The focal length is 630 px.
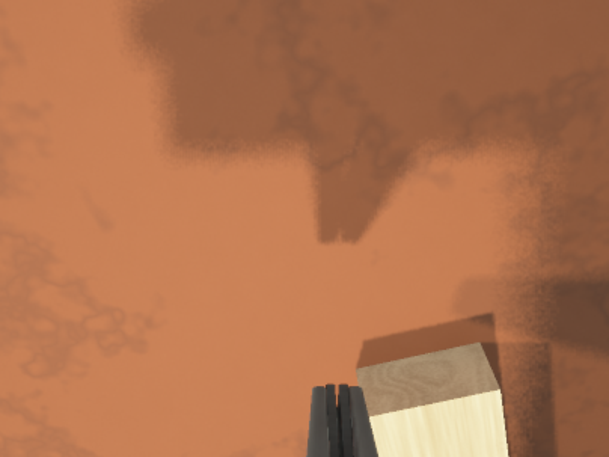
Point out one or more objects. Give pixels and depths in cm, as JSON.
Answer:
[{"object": "block", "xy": [442, 444], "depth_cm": 18.3}]

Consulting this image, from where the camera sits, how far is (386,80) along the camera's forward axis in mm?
151

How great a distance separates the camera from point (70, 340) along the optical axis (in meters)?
0.185

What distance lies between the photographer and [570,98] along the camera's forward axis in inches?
6.12

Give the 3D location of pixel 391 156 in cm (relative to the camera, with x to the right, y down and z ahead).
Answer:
(2.2, -1.8, 16.1)

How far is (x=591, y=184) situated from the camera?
16.7 centimetres

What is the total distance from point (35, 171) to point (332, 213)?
7.6cm

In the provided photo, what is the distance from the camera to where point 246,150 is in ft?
0.520

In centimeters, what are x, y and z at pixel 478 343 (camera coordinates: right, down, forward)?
(5.3, 3.5, 19.1)

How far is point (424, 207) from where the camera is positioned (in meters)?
0.168

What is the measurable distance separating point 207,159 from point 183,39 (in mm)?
29

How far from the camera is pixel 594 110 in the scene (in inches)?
6.18

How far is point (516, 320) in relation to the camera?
0.188 m
